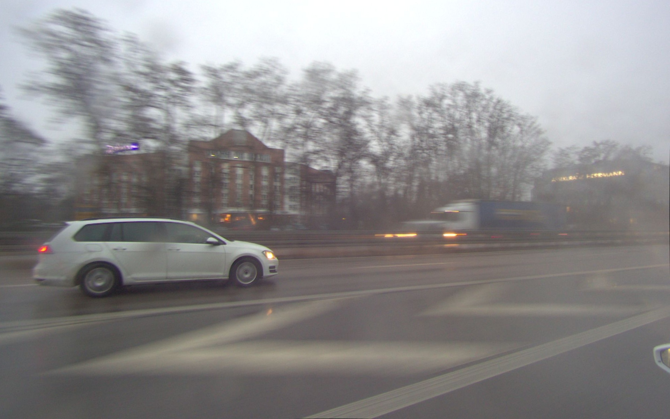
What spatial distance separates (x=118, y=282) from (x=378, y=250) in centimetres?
1336

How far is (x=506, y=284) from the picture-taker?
8.16 meters

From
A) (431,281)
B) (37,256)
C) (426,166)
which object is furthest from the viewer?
(426,166)

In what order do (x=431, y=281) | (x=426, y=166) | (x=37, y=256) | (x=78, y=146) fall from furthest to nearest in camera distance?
(x=426, y=166) > (x=78, y=146) > (x=431, y=281) > (x=37, y=256)

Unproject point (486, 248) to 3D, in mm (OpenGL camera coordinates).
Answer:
(8889, -2062, -20490)

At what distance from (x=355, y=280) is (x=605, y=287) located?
566 cm

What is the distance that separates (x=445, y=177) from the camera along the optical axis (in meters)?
44.1

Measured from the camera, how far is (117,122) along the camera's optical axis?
28085 millimetres

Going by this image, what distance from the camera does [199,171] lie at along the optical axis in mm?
30643

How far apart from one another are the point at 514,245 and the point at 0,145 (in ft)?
148

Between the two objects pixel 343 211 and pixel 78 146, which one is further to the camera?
pixel 343 211

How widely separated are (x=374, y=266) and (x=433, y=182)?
110 feet

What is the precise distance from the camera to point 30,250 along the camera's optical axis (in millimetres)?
5839

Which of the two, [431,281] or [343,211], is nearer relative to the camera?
[431,281]

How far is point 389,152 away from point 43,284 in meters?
47.8

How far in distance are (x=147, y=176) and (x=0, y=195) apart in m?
16.7

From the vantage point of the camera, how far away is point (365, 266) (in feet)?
37.7

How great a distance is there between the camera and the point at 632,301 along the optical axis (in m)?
6.31

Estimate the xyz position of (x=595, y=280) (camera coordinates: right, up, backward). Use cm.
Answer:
(655, -166, -872)

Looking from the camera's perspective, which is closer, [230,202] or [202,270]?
[202,270]

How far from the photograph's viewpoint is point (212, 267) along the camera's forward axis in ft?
23.2

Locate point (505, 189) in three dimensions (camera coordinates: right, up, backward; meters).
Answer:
(22.73, 2.91, -46.59)

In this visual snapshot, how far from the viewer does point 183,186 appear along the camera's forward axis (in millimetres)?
35118
